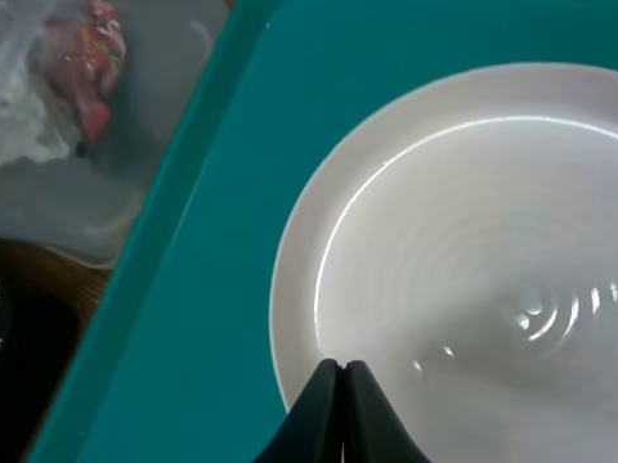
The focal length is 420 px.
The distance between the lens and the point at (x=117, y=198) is 0.256 m.
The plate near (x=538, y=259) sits 0.158 m from the camera.
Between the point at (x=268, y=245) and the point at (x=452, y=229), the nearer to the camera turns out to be the point at (x=452, y=229).
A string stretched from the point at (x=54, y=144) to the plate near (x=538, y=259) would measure 0.285 m.
